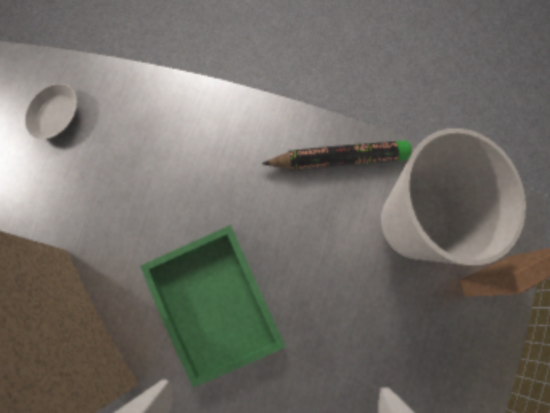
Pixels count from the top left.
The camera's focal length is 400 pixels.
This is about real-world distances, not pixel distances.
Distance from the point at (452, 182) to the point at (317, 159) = 0.10 m
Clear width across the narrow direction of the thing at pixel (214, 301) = 0.06 m
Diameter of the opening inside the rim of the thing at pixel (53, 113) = 0.05 m
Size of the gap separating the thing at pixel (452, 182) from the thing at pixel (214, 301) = 0.10 m
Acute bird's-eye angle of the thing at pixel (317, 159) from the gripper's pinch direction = 10 deg
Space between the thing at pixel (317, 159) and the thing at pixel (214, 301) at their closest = 0.05 m
